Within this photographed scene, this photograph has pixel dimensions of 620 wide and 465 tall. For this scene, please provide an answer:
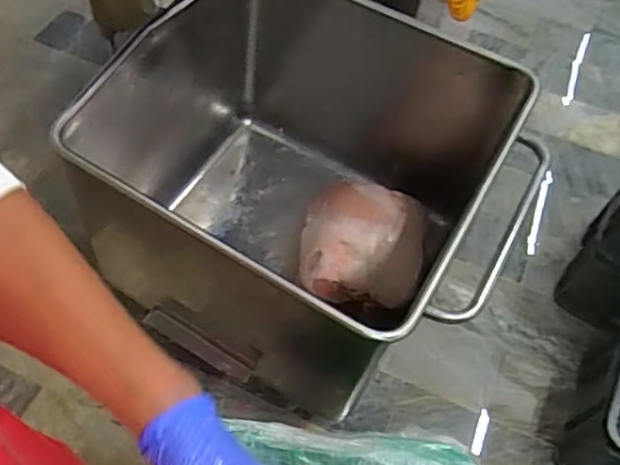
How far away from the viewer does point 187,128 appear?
5.458 ft

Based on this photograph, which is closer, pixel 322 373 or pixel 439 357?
pixel 322 373

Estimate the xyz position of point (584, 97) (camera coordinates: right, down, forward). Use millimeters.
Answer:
(872, -432, 2028)

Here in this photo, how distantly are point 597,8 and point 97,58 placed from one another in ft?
5.762

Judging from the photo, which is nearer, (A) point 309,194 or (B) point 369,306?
(B) point 369,306

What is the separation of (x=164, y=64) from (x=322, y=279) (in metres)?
0.696

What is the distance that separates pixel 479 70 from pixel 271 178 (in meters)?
0.615

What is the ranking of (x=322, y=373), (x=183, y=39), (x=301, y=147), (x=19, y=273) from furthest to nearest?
(x=301, y=147) → (x=183, y=39) → (x=322, y=373) → (x=19, y=273)

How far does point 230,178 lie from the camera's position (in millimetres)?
1591

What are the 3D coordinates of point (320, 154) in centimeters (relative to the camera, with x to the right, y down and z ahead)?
(2.7, -20.7, 163.0)

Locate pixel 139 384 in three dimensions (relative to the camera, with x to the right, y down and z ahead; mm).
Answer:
(-104, 92, 364)

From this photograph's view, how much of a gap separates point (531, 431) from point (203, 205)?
960mm

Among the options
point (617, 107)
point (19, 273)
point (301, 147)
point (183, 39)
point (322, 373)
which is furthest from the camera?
point (617, 107)

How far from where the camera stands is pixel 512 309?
1635 mm

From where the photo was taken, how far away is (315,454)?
691 mm

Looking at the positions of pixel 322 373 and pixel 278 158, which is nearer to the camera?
pixel 322 373

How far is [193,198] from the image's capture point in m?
1.561

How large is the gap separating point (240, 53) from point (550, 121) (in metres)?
1.086

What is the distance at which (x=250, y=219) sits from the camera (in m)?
1.522

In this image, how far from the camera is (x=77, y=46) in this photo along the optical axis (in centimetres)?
203.7

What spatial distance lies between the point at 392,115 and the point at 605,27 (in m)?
1.140

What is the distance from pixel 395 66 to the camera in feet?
4.548

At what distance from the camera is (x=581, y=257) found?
1.600 m
